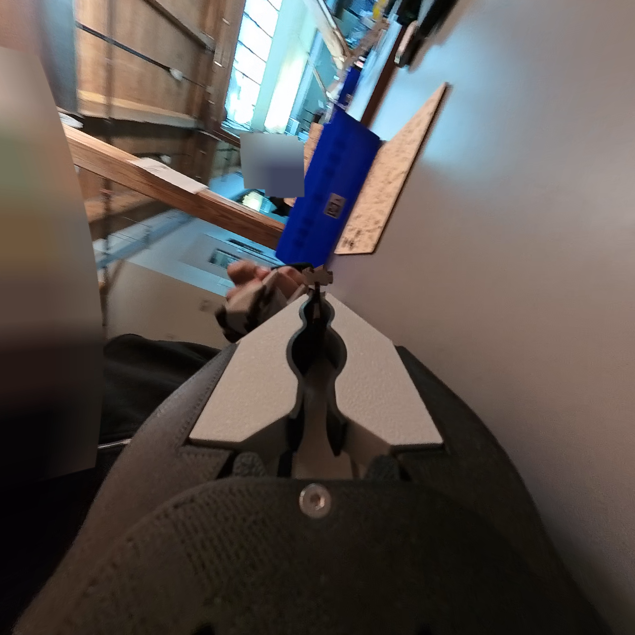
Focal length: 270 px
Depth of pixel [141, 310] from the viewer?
433.3 cm
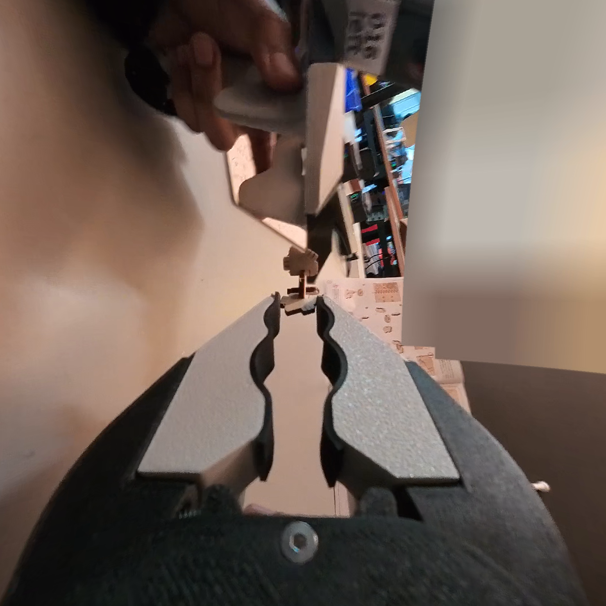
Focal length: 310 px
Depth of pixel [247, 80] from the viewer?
15.9 cm
